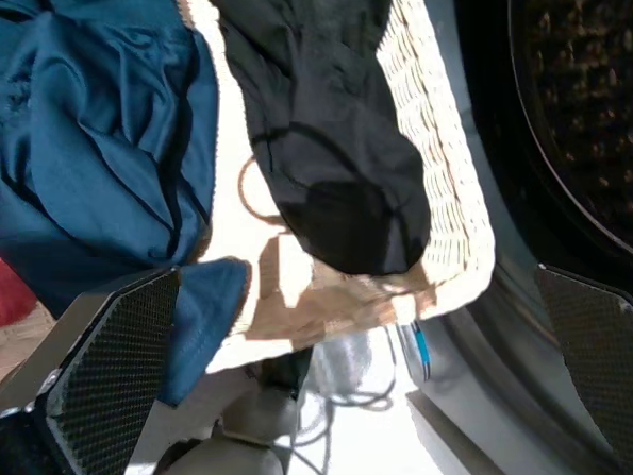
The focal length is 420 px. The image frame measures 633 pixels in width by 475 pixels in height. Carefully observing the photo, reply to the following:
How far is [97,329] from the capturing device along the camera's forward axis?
70mm

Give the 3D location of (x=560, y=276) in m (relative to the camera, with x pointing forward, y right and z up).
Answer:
(0.097, 0.058, -0.009)

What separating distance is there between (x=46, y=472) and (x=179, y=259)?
0.214 m

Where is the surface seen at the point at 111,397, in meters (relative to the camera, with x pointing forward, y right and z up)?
(0.073, -0.036, -0.028)

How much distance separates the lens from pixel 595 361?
0.280 ft

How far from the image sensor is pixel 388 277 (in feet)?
1.023

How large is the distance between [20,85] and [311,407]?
1.691ft

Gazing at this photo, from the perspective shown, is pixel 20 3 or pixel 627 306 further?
pixel 20 3

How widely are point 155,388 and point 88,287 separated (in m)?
0.186

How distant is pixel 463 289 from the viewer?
0.930 feet

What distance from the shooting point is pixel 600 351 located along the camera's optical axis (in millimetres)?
84

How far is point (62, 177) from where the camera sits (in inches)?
9.43

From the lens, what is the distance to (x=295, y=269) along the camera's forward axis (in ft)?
1.054

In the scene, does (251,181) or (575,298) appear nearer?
(575,298)

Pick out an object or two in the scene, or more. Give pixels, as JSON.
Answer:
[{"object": "black garment", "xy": [323, 145]}]

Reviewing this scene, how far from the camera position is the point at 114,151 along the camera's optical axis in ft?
0.820

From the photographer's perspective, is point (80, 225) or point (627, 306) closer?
point (627, 306)

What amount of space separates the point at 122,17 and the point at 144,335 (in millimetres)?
270
